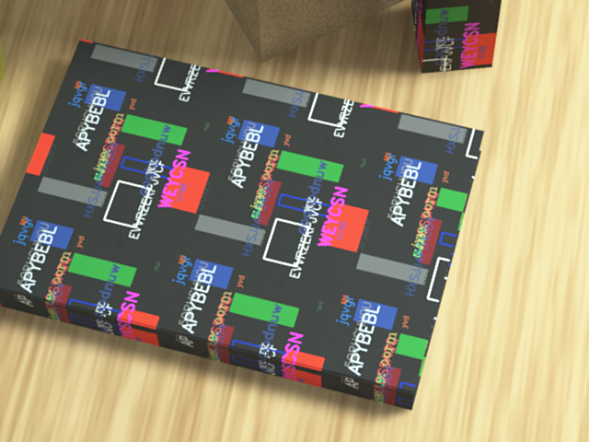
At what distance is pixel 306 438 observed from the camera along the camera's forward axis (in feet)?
2.82

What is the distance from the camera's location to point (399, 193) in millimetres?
898

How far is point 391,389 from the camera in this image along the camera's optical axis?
2.784 ft

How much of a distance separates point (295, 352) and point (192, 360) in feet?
0.19

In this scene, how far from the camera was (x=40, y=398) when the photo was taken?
2.861 feet

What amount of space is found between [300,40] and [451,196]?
133mm

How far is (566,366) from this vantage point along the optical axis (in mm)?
874

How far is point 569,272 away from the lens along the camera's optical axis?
899 mm

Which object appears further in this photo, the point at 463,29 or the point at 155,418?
the point at 463,29

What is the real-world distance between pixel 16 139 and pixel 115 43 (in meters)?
0.08

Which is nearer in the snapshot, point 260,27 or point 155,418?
point 155,418

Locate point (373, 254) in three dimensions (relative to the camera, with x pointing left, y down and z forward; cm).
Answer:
(-4.0, 1.7, 88.2)

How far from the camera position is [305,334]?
0.86 m

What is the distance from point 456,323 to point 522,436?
6.7cm

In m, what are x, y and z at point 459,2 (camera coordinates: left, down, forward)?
(-0.085, -0.112, 0.900)

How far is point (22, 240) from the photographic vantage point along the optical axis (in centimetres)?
89.0

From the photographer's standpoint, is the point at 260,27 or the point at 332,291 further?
the point at 260,27

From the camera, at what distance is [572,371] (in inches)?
34.37

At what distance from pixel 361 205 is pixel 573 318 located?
122mm

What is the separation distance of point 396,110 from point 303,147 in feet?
0.21

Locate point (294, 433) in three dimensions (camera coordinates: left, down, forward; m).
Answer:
(0.000, 0.104, 0.861)
